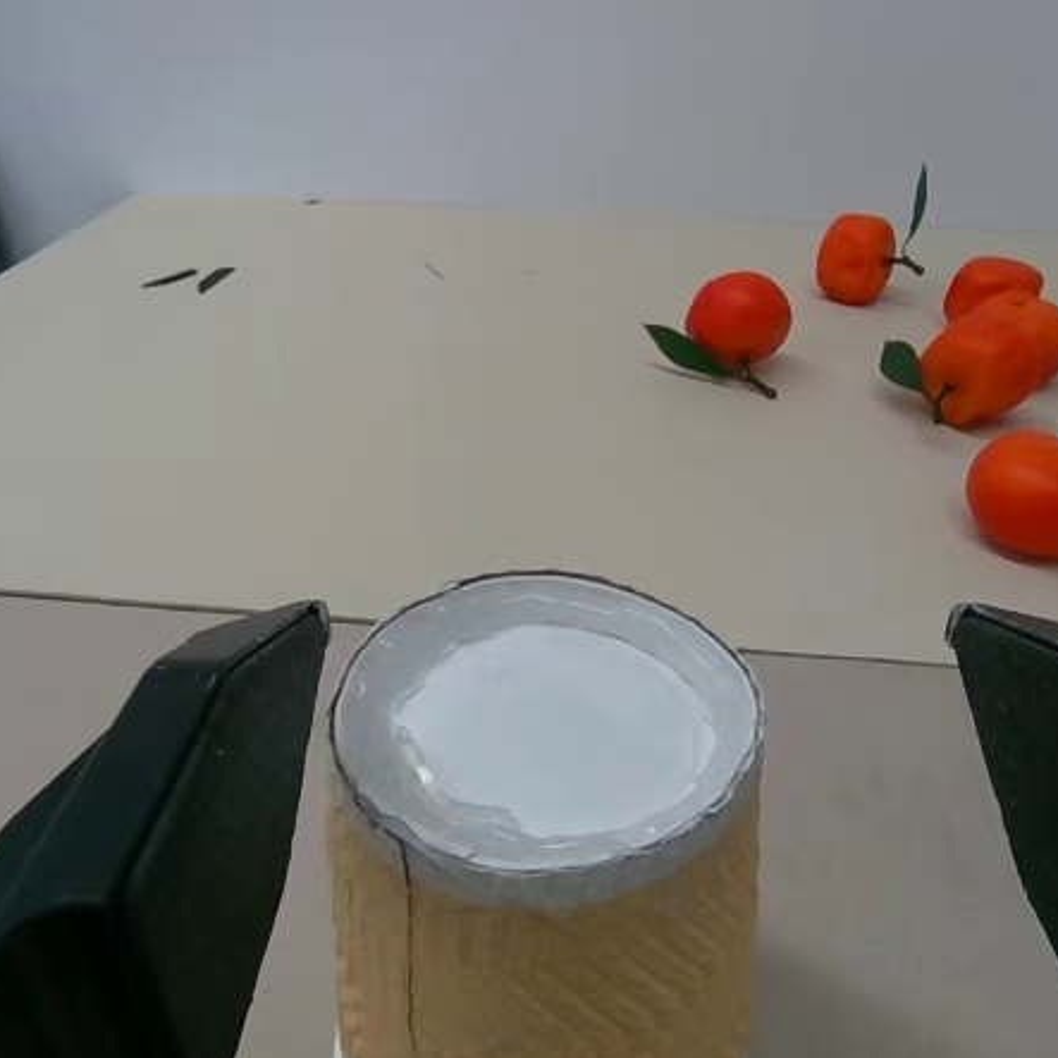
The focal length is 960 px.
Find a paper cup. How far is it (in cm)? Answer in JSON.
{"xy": [543, 872], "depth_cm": 9.2}
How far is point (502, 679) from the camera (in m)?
0.114
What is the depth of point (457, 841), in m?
0.094
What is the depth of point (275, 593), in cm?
26.6
